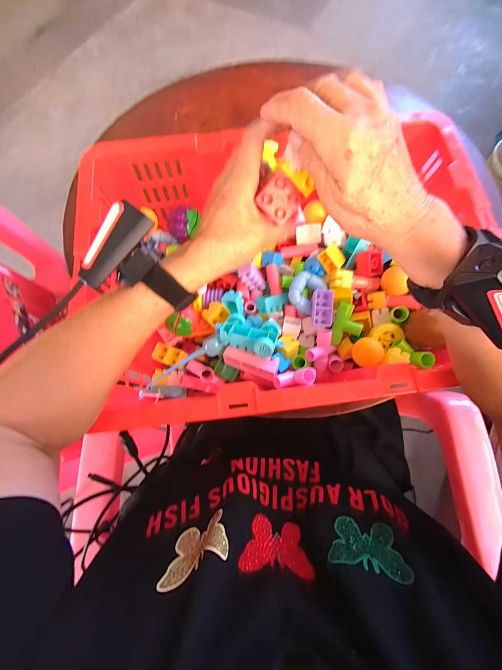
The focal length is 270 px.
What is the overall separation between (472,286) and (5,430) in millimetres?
317

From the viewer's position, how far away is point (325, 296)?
370 millimetres

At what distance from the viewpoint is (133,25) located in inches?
55.21

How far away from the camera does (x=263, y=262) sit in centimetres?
40.7

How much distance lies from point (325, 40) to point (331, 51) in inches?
2.84

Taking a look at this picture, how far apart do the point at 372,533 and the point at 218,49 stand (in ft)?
6.490

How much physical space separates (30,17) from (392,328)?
2242 mm

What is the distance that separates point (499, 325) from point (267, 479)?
0.223 metres

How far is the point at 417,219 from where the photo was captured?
0.639 feet

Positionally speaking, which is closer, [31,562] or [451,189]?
[31,562]

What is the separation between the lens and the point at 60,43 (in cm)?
139.3

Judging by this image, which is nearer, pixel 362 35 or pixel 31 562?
pixel 31 562

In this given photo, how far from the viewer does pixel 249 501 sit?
0.235 meters

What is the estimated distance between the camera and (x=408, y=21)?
1.399 m

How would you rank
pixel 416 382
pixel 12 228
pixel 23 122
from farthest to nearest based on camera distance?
1. pixel 23 122
2. pixel 12 228
3. pixel 416 382

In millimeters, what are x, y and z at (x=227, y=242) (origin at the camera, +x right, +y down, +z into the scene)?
(-20, -80, 236)

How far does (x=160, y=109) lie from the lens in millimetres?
598

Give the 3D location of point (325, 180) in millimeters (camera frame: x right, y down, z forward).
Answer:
(53, -109, 194)

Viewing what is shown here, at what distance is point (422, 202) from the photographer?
19.7cm

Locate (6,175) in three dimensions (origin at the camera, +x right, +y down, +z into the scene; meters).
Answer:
(-1.118, -0.730, 1.254)

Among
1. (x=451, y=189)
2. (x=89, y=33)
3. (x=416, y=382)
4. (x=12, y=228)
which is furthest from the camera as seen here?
(x=89, y=33)

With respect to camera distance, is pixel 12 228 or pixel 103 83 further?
pixel 103 83

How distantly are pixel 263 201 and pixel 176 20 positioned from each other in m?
1.960
